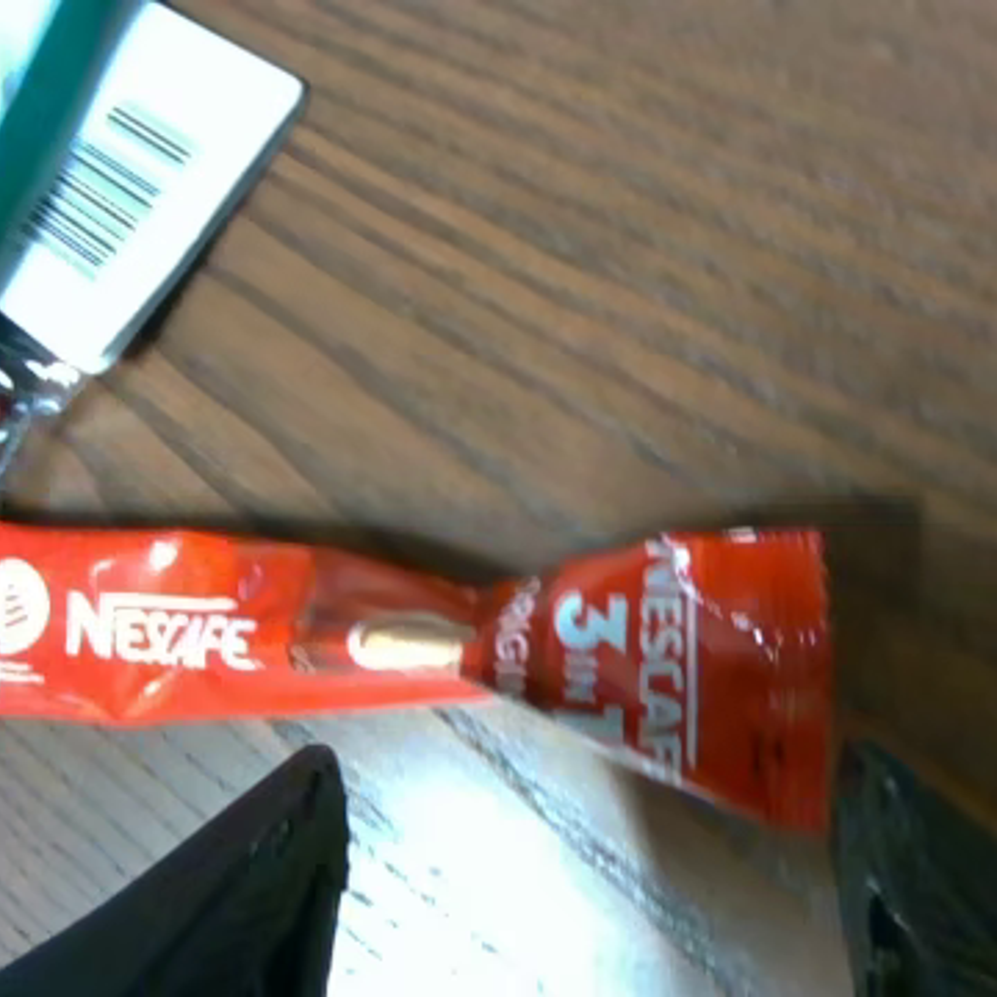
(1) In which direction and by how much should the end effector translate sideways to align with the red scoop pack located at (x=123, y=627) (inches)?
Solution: left by 2.8 inches
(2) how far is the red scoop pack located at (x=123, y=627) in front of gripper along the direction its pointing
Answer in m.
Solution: 0.046 meters
